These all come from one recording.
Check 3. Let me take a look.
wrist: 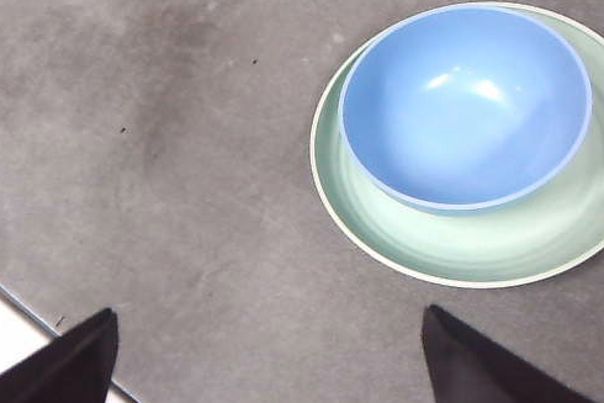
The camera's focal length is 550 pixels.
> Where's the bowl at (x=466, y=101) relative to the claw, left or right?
right
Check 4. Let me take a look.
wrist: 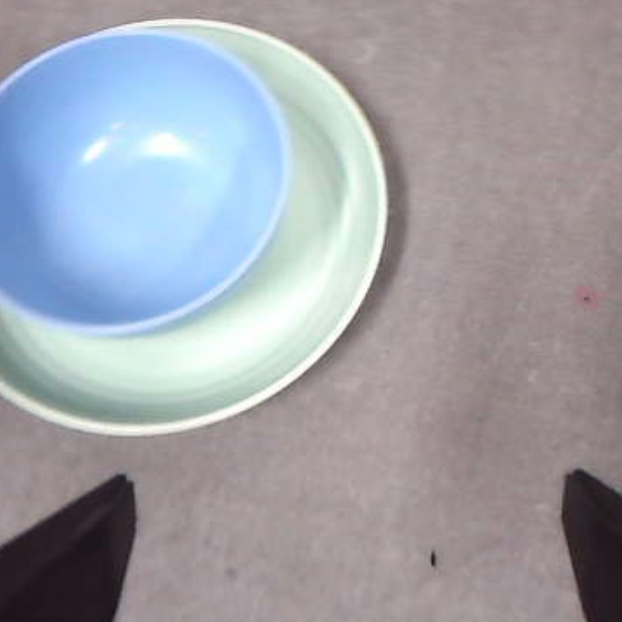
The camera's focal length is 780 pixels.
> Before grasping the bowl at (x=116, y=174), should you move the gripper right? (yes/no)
no
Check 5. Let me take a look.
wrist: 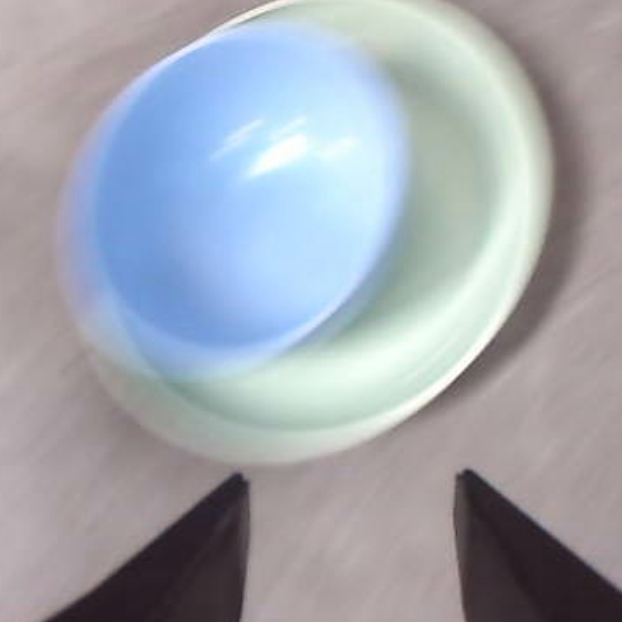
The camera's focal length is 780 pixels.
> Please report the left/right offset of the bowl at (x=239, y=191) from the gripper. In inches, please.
1.9 in left
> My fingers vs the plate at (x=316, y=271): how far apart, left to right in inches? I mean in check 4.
0.6 in left
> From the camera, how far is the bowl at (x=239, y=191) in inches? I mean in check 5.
about 13.4 in
